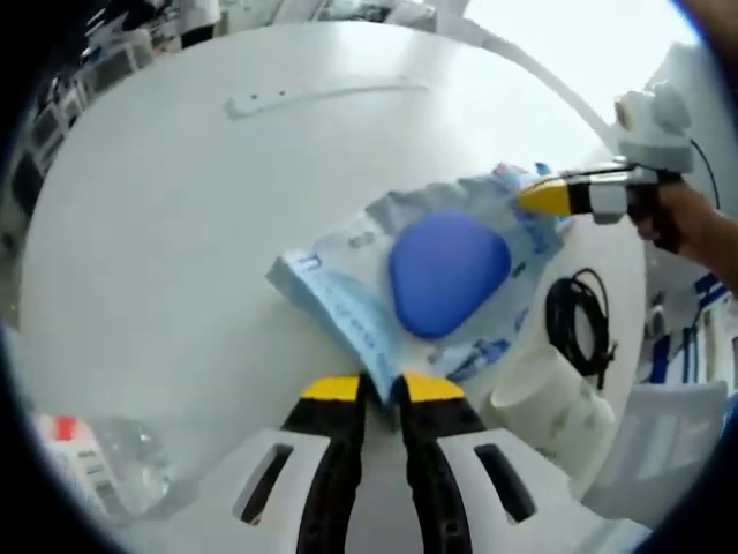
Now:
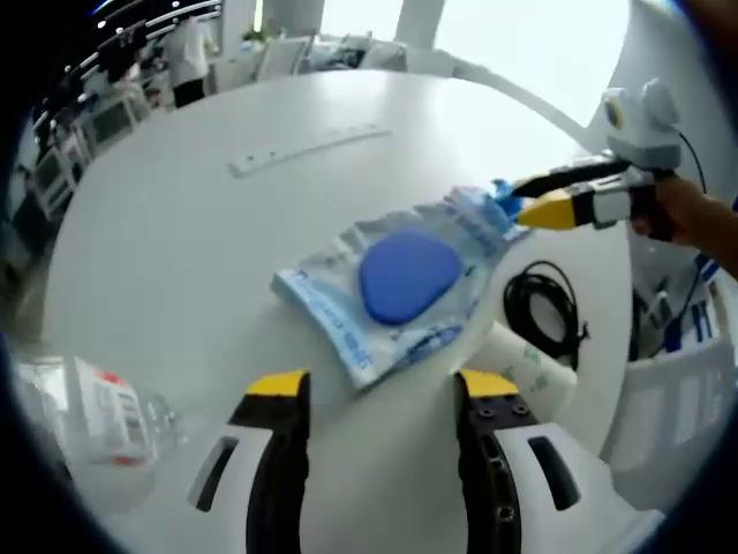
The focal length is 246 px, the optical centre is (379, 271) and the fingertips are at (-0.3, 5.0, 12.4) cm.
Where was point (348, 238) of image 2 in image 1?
[377, 213]
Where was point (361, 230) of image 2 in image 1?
[394, 203]
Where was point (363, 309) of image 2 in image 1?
[394, 315]
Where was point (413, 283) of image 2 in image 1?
[455, 282]
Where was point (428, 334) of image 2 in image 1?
[472, 353]
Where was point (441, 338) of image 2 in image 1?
[486, 357]
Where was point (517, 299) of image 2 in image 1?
[558, 309]
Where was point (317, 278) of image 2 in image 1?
[335, 267]
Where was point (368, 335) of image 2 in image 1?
[400, 353]
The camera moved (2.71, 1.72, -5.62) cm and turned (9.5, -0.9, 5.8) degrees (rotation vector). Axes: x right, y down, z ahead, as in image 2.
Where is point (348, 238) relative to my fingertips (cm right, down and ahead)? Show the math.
In image 1: (377, 213)
Lens distortion: small
Corrected for the turn = (377, 213) rotated by (-9.5, 0.9, -5.8) degrees = (377, 255)
Shift in x = 377 - 348 = 29 px
Pixels from centre = 377 - 379 = -2 px
Depth = (focal length * move right - pixels from centre * move ahead) / shift = (246 * 2.71 - (-2) * (-5.62)) / 29 = (666.66 - 11.24) / 29 = 655.42 / 29 = 22.6 cm
Right of the camera = (x - centre x) * depth / focal length = (348 - 379) * 22.6 / 246 = -2.8 cm
Down from the camera = (y - centre y) * depth / focal length = (238 - 271) * 22.6 / 246 = -3.0 cm
From the fingertips = (right, down, depth) - fingertips = (-2.8, -3.0, 22.6) - (-0.3, 5.0, 12.4) = (-2.5, -8.0, 10.2) cm
Between the fingers? no
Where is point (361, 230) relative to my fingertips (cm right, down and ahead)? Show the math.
In image 1: (394, 203)
Lens distortion: small
Corrected for the turn = (394, 203) rotated by (-9.5, 0.9, -5.8) degrees = (393, 244)
Shift in x = 393 - 361 = 32 px
Pixels from centre = 393 - 379 = 14 px
Depth = (focal length * move right - pixels from centre * move ahead) / shift = (246 * 2.71 - 14 * (-5.62)) / 32 = (666.66 - (-78.68)) / 32 = 745.34 / 32 = 23.3 cm
Right of the camera ~ -1.8 cm
Down from the camera ~ -4.0 cm
From the fingertips = (right, down, depth) - fingertips = (-1.8, -4.0, 23.3) - (-0.3, 5.0, 12.4) = (-1.5, -9.0, 10.9) cm
Between the fingers? no
